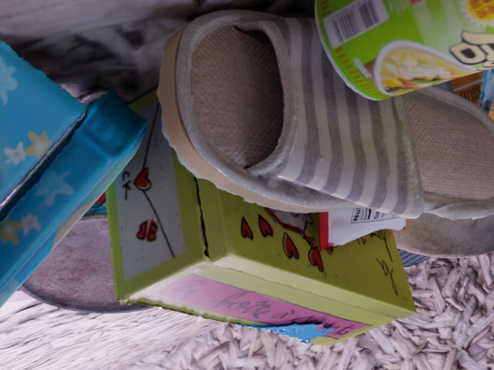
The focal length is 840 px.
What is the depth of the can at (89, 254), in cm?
56.7
